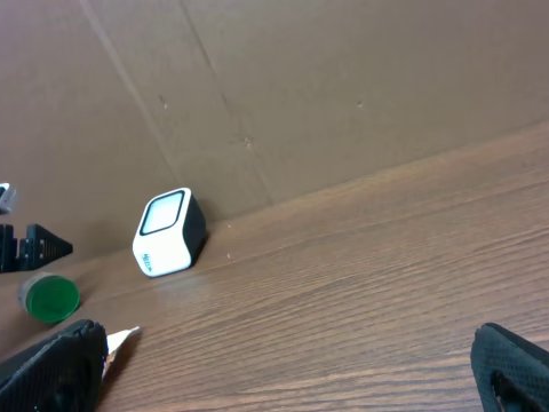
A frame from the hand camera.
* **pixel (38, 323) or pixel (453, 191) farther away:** pixel (38, 323)
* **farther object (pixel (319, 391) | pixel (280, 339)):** pixel (280, 339)
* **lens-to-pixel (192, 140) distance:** 63.9 cm
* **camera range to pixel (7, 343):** 59.3 cm
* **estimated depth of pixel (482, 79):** 51.8 cm
